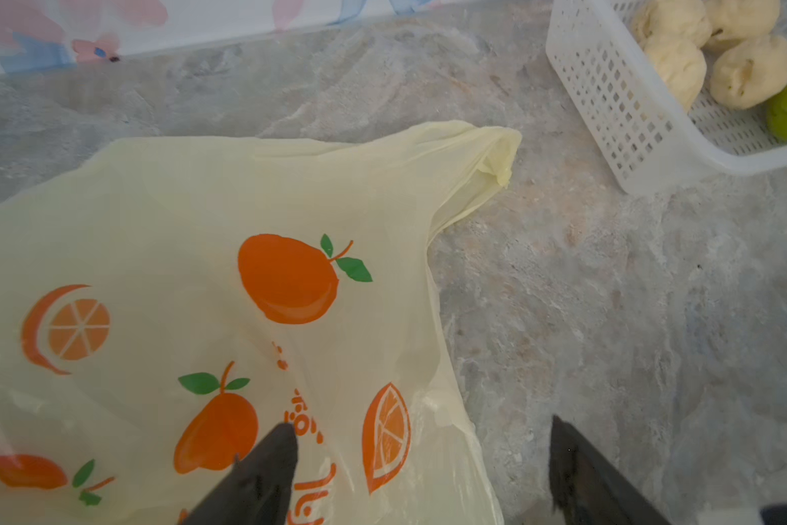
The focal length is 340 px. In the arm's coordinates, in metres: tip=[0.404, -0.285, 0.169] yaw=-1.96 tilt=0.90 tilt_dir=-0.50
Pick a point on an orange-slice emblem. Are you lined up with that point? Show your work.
Orange-slice emblem: at (387, 432)
Where the gripper would land if lowered straight down: (396, 420)
Offset right in the picture ≈ -0.006 m
Offset up in the picture ≈ -0.007 m
Picture right, in the arm's axes = (cos(yaw), sin(yaw)) = (cos(-1.96), sin(-1.96)) = (-0.379, -0.925)
Picture up, in the arm's axes = (-sin(yaw), cos(yaw)) = (0.925, -0.379)
Move = offset right · picture right + offset up · picture up = -0.006 · (-0.379, -0.925) + (-0.007) · (0.925, -0.379) = (-0.004, 0.008) m
Target = tip + move = (0.404, -0.285) + (-0.004, 0.008) = (0.400, -0.277) m
Length of the move = √((-0.004)² + 0.008²) = 0.009 m
Lined up (within 0.02 m)? 0.009 < 0.02, so yes
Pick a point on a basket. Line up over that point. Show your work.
Basket: at (592, 45)
Where the gripper would land if lowered straight down: (396, 420)
Offset right in the picture ≈ 0.163 m
Offset up in the picture ≈ 0.282 m
Picture right, in the arm's axes = (cos(yaw), sin(yaw)) = (cos(-1.96), sin(-1.96)) = (-0.379, -0.925)
Picture up, in the arm's axes = (-sin(yaw), cos(yaw)) = (0.925, -0.379)
Move = offset right · picture right + offset up · picture up = 0.163 · (-0.379, -0.925) + 0.282 · (0.925, -0.379) = (0.199, -0.258) m
Target = tip + move = (0.404, -0.285) + (0.199, -0.258) = (0.603, -0.543) m
Length of the move = √(0.199² + (-0.258)²) = 0.326 m
Lined up before moving (within 0.02 m)? 0.326 ≥ 0.02, so no
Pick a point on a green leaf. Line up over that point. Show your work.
Green leaf: at (202, 384)
Where the gripper would land if lowered straight down: (396, 420)
Offset right in the picture ≈ -0.121 m
Offset up in the picture ≈ 0.020 m
Picture right, in the arm's axes = (cos(yaw), sin(yaw)) = (cos(-1.96), sin(-1.96)) = (-0.379, -0.925)
Picture up, in the arm's axes = (-sin(yaw), cos(yaw)) = (0.925, -0.379)
Move = offset right · picture right + offset up · picture up = -0.121 · (-0.379, -0.925) + 0.020 · (0.925, -0.379) = (0.064, 0.104) m
Target = tip + move = (0.404, -0.285) + (0.064, 0.104) = (0.468, -0.181) m
Length of the move = √(0.064² + 0.104²) = 0.122 m
Lined up before moving (within 0.02 m)? 0.122 ≥ 0.02, so no
